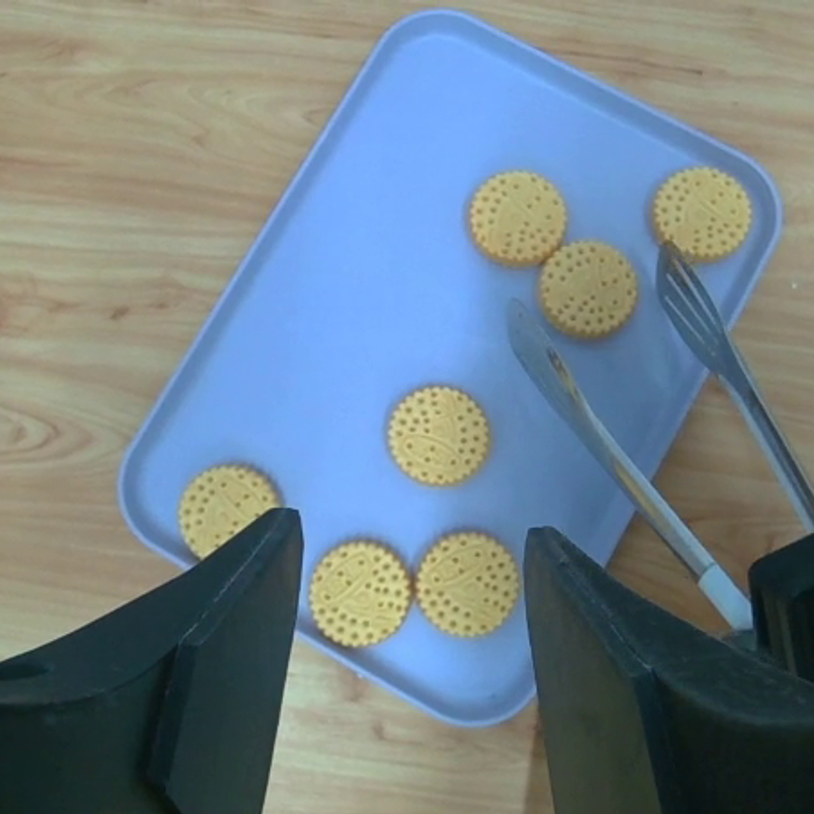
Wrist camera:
Prompt: How far to the left or right of where the gripper is pointing is the lilac tray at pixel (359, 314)? Reply in plain English.
Response: From here, 3.0 cm to the left.

Prompt: Distance of the cookie at pixel (519, 217) from the gripper fingertips? Reply in plain English.
Response: I estimate 27.3 cm.

Prompt: How far must I push the gripper forward so the fingertips line up with the lilac tray? Reply in plain English.
Response: It's 21.2 cm.

